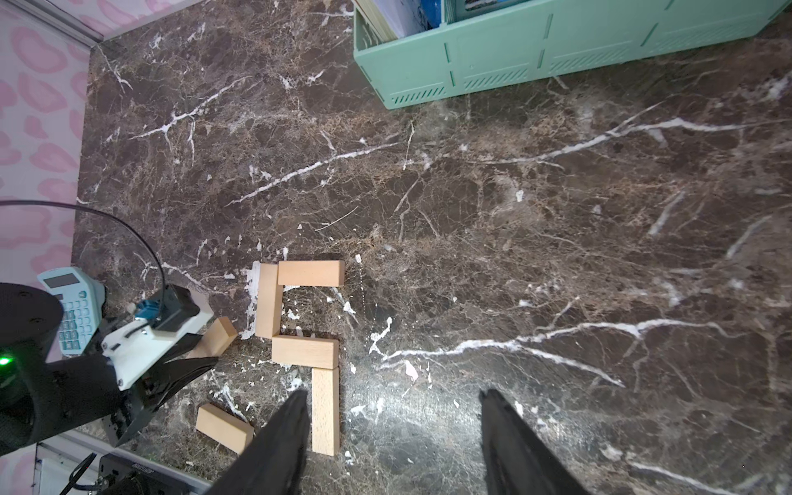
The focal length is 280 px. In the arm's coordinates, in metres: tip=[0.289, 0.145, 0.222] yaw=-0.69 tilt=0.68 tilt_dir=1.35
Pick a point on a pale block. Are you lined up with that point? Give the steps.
Pale block: at (301, 351)
Where the gripper would land, going straight down: (463, 327)
Gap right in the picture ≈ -0.192 m
Gap up in the picture ≈ -0.036 m
Picture right, in the arm's axes = (cos(yaw), sin(yaw)) = (cos(-0.69), sin(-0.69)) = (0.771, -0.637)
Picture up, in the arm's axes = (-sin(yaw), cos(yaw)) = (0.637, 0.771)
Move = gap right × picture right + gap up × picture up = -0.192 × (0.771, -0.637) + (-0.036) × (0.637, 0.771) = (-0.171, 0.095) m
Target = tip + move = (0.289, 0.145) + (-0.171, 0.095) = (0.118, 0.240) m
Distance to move = √((-0.171)² + 0.095²) = 0.196 m
Lined up (within 0.02 m)? 0.196 ≥ 0.02, so no
